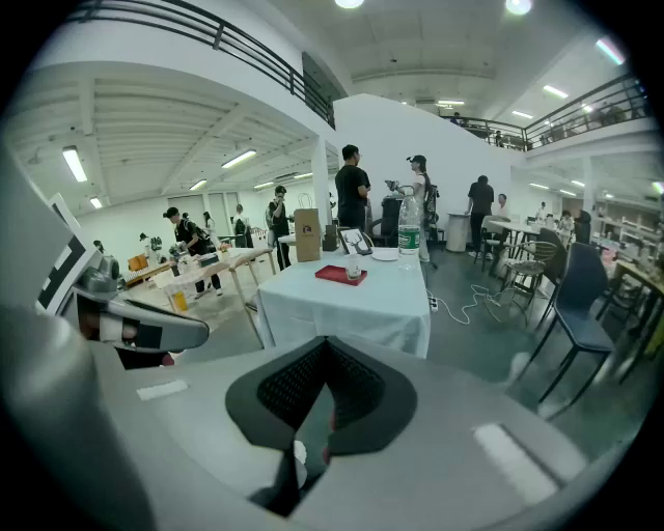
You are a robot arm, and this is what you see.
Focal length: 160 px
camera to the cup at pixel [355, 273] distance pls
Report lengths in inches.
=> about 22.4 inches
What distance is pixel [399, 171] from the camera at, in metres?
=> about 2.770 metres
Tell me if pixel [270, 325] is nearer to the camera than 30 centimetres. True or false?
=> false
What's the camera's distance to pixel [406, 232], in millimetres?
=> about 578 millimetres
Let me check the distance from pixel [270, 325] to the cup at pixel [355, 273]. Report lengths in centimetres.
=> about 41.7 centimetres
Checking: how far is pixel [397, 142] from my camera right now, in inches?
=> about 102.5 inches
